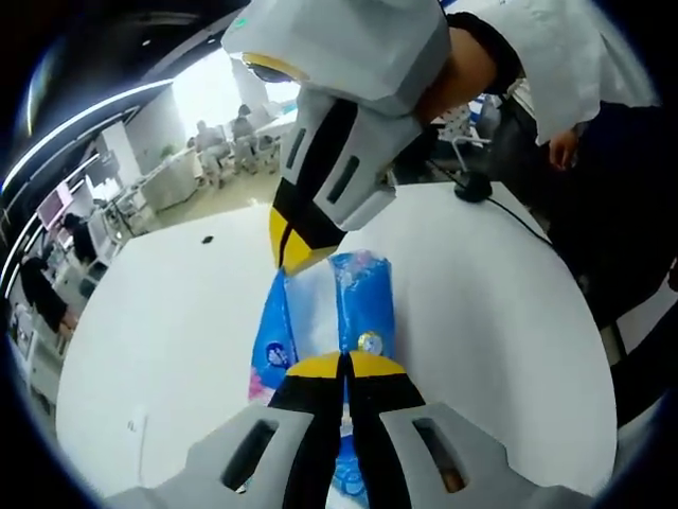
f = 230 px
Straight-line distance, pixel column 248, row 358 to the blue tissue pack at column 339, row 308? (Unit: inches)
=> 5.7
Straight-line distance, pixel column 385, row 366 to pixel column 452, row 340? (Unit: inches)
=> 5.0
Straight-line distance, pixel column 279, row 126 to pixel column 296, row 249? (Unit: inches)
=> 74.0
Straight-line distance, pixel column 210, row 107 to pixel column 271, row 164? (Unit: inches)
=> 92.5
